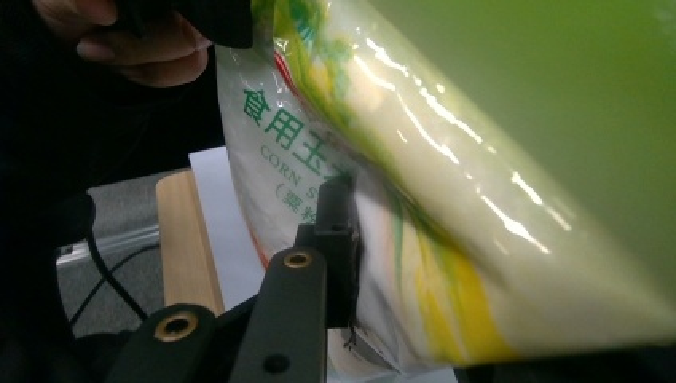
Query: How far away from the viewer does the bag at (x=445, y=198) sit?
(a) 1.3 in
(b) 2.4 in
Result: b
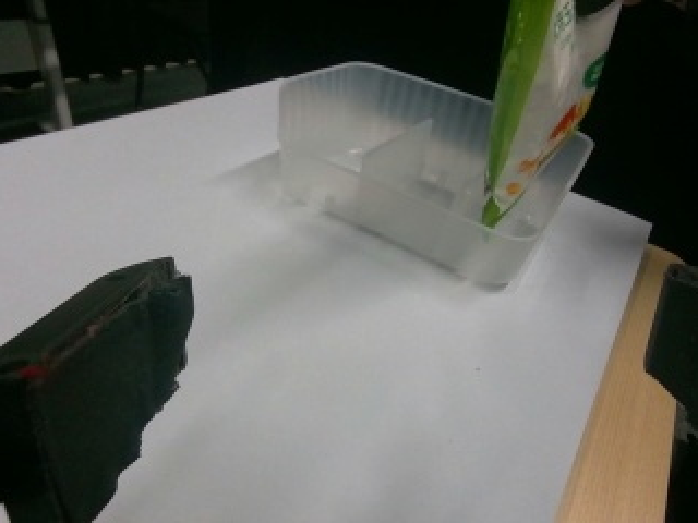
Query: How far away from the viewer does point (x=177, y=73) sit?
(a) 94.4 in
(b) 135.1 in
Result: a
